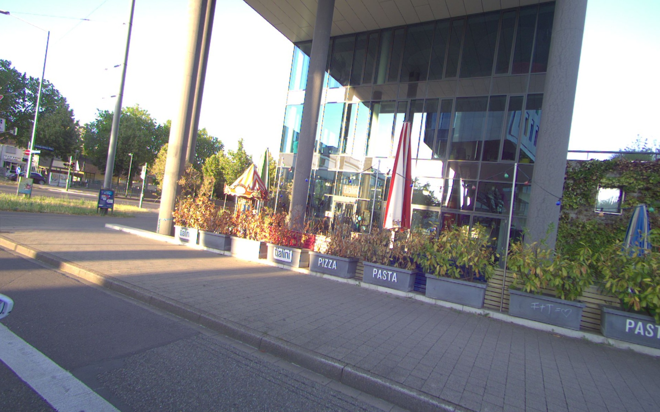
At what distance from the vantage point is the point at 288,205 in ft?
42.7

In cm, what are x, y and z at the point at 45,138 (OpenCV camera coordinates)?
(-3996, -1026, 4733)

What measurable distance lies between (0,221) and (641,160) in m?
25.1

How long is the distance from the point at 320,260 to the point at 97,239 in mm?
6116

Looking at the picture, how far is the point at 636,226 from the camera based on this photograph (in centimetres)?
1270

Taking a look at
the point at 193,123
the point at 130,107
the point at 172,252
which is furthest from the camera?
the point at 130,107

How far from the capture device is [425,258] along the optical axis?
248 inches

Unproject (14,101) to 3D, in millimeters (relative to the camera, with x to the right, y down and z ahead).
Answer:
(-45094, -15610, 48324)

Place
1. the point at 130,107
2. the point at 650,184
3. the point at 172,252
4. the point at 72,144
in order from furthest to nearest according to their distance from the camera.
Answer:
the point at 130,107, the point at 72,144, the point at 650,184, the point at 172,252

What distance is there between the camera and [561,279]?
17.5ft

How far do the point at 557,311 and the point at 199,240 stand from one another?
8.49 metres

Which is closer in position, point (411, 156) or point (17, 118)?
point (411, 156)

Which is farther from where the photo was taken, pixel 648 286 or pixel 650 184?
pixel 650 184

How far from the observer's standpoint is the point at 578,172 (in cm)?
1645

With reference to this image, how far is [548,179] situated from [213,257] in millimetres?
7852

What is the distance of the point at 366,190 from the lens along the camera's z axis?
981 inches

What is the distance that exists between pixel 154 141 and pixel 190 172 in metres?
63.3

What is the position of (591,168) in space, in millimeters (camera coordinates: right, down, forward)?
(12450, -2145, 16233)

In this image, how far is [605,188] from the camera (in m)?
16.3

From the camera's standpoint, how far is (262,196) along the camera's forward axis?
11555mm

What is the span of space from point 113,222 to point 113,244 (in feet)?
22.5

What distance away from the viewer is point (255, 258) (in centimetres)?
838

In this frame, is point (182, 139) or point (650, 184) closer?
point (182, 139)
